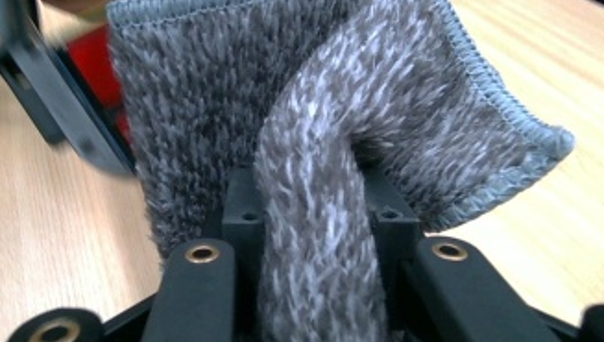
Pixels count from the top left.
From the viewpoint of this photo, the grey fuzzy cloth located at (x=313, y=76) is 0.084 metres away.
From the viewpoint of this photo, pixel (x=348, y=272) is 0.067 metres away.
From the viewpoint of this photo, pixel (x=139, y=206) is 0.212 metres away.
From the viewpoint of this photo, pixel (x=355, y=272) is 0.067 metres away.
